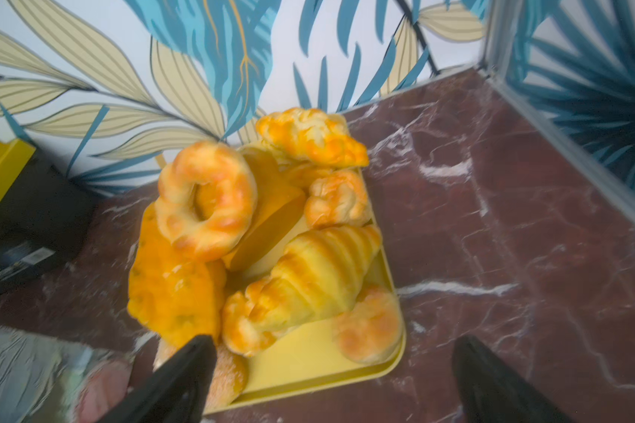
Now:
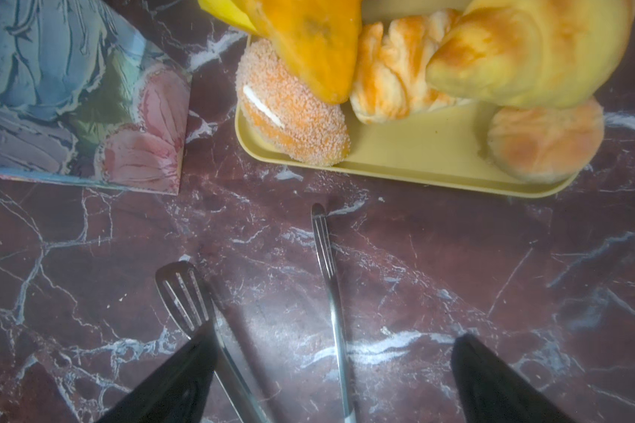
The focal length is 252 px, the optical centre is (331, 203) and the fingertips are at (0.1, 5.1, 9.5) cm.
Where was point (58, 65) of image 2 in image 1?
[11, 404]
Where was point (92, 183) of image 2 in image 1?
out of view
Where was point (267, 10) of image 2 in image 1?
[151, 322]
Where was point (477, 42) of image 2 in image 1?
[265, 303]
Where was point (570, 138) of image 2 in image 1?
[372, 325]
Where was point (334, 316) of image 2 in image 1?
out of view
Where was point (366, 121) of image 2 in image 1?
[248, 356]
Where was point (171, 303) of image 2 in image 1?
out of view
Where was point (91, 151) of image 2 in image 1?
out of view
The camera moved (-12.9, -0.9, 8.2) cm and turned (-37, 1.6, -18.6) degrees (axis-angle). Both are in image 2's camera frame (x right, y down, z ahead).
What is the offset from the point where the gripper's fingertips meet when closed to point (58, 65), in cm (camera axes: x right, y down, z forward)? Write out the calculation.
Match in image 1: (11, 404)
Lens distortion: small, but non-square pixels can throw off triangulation
Depth ≈ 14.3 cm
Right of the camera ≈ -15.6 cm
Down from the camera ≈ -7.3 cm
From the fingertips = (right, down, depth) − fingertips = (-15.6, -7.3, 14.3) − (0.1, 5.1, 9.5) = (-15.7, -12.4, 4.8) cm
Between the fingers? no
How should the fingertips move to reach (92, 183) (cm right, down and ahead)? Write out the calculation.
Match in image 1: out of view, so can't triangulate
Depth ≈ 16.8 cm
Right of the camera = (x − centre x) × depth / focal length = (92 − 331) × 16.8 / 252 = -15.9 cm
Down from the camera = (y − centre y) × depth / focal length = (183 − 203) × 16.8 / 252 = -1.3 cm
From the fingertips = (right, down, depth) − fingertips = (-15.9, -1.3, 16.8) − (0.1, 5.1, 9.5) = (-16.0, -6.4, 7.3) cm
Between the fingers? no
